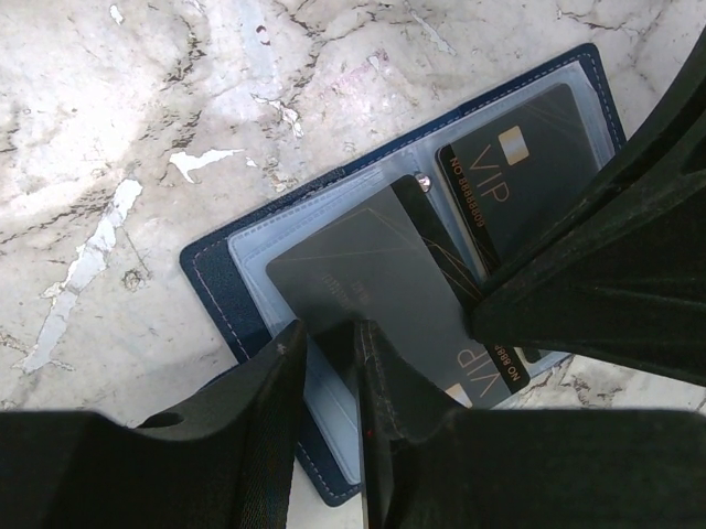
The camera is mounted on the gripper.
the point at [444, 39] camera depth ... 160mm
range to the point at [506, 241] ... 164mm
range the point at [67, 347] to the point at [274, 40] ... 111mm
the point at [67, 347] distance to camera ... 139mm
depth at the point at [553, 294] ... 134mm
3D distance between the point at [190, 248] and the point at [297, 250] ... 32mm
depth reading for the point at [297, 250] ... 151mm
